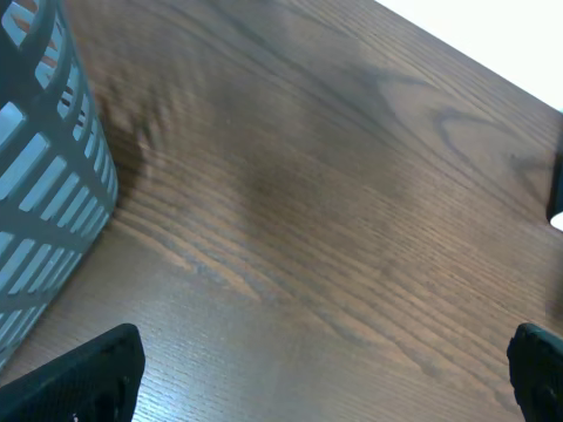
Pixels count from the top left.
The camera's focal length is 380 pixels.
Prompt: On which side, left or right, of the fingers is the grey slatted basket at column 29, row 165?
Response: Left

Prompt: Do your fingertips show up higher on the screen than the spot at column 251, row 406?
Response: Yes

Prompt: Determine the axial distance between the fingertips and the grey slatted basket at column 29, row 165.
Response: 104mm

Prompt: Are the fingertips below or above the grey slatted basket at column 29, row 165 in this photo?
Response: Below

